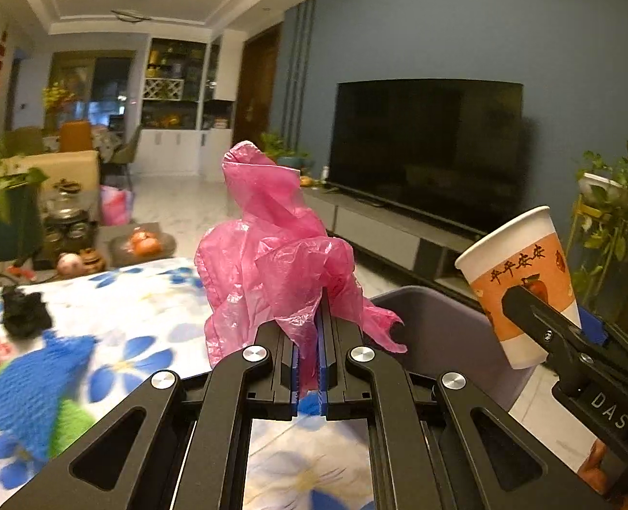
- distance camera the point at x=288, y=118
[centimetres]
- 287.5 cm.
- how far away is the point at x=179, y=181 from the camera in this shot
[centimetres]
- 395.8 cm.
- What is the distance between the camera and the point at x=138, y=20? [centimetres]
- 227.4 cm.
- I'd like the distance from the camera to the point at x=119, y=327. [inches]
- 10.7 in.
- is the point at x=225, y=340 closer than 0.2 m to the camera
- Yep.
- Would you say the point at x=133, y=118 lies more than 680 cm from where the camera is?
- Nope.
